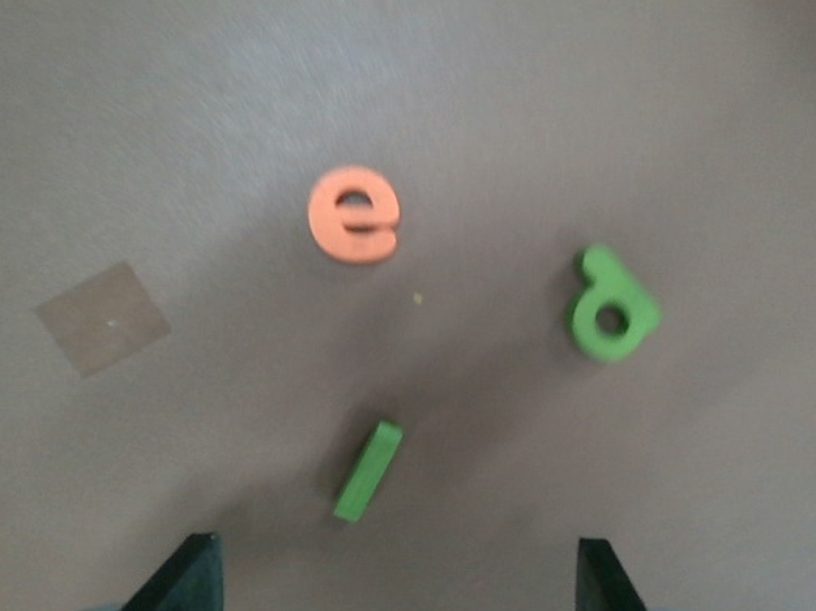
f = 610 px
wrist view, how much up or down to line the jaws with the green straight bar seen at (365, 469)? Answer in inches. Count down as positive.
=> -0.6
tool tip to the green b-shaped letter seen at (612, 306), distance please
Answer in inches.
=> 3.7
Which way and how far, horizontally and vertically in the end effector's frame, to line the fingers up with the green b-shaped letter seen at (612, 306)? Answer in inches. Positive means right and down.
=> (2.5, -2.5)
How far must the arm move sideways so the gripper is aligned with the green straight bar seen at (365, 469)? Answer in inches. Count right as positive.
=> -0.5
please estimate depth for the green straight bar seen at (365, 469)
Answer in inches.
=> 7.2
